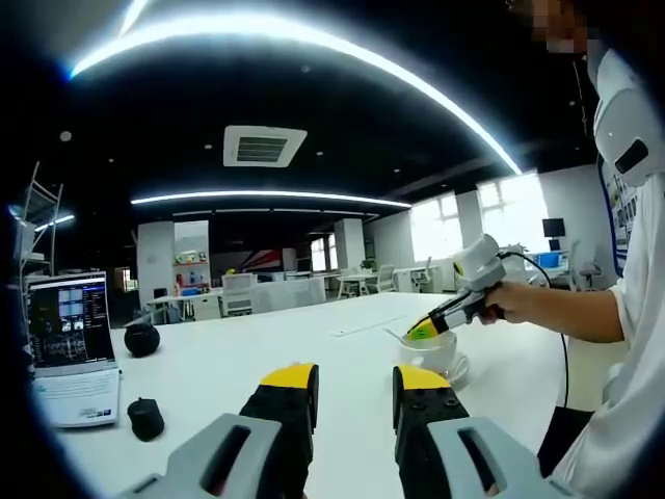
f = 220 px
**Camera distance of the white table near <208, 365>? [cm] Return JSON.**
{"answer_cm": 40.0}

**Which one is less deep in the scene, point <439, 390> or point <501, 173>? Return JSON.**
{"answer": "point <439, 390>"}

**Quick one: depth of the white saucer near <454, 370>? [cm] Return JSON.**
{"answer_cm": 30.4}

